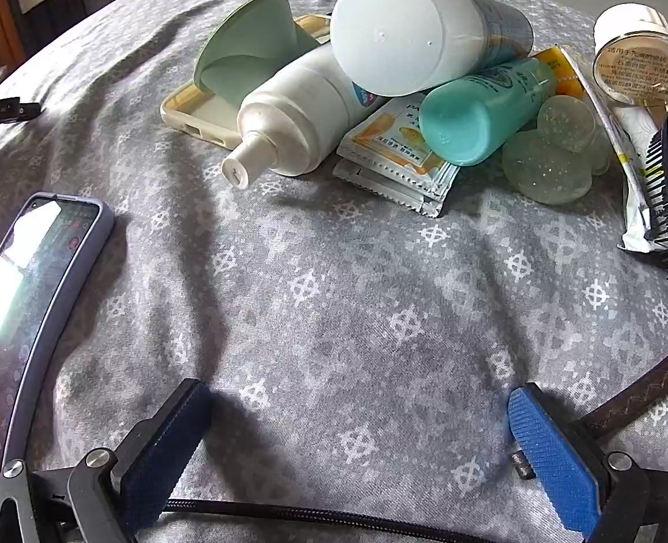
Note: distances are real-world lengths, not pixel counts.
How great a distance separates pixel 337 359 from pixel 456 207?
7.9 centimetres

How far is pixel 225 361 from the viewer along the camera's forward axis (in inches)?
4.30

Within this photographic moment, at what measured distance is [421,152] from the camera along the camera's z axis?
13.3 centimetres

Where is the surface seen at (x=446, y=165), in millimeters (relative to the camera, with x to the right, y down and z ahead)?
(44, -42, 133)

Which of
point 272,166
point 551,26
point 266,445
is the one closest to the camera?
point 266,445

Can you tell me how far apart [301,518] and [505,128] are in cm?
15.0

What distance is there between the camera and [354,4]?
0.101m

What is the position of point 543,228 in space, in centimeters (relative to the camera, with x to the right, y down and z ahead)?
(8.8, -1.9, 13.1)

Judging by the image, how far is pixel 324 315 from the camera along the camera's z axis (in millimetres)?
116

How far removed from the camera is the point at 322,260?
0.128 meters

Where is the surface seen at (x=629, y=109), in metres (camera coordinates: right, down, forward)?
(0.152, -0.087, 0.123)

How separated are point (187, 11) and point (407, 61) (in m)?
0.359

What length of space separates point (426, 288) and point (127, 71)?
292 millimetres

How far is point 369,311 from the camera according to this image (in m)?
0.116

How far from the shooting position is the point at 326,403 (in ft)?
0.332

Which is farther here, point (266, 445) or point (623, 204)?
point (623, 204)

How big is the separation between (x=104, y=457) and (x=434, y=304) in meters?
0.109

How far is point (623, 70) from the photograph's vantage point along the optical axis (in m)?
0.110

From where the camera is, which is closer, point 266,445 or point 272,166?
point 266,445

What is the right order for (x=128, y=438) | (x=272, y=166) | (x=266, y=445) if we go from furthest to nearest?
(x=272, y=166) → (x=266, y=445) → (x=128, y=438)

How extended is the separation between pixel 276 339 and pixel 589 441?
97mm

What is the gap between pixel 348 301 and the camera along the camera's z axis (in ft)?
0.390

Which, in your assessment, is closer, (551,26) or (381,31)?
(381,31)
